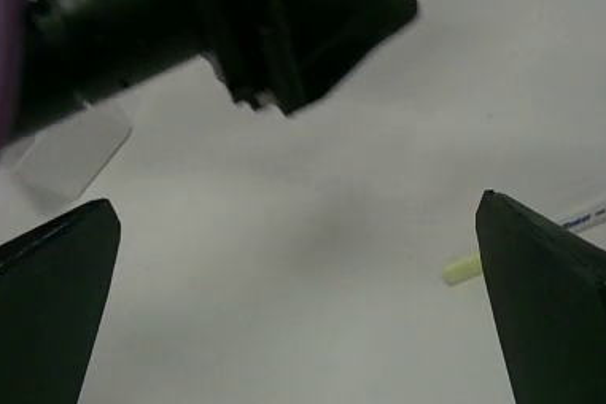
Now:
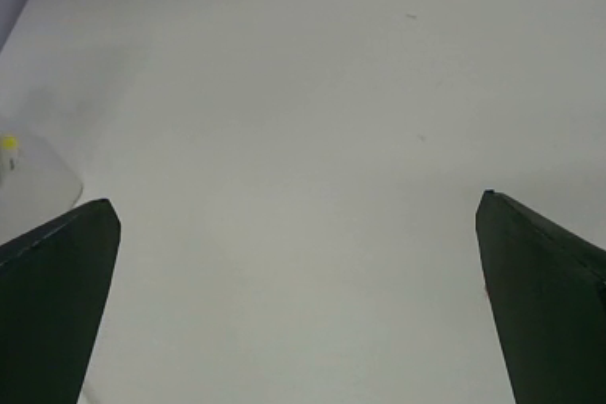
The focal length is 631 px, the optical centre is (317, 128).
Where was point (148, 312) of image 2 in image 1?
[187, 264]
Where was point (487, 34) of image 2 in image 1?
[572, 10]
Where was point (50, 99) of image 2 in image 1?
hidden
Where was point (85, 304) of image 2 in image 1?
on the gripper
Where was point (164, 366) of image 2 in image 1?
[199, 321]
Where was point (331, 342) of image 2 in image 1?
[370, 322]
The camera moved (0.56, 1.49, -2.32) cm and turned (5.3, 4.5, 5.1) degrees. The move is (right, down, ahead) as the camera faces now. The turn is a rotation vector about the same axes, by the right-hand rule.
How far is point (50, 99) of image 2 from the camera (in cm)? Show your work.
Same point in image 1: hidden, so can't triangulate
Depth by eye ≈ 71.5 cm
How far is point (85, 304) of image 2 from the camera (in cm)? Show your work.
Same point in image 1: it moves with the camera, so can't triangulate
Depth by eye ≈ 12.8 cm
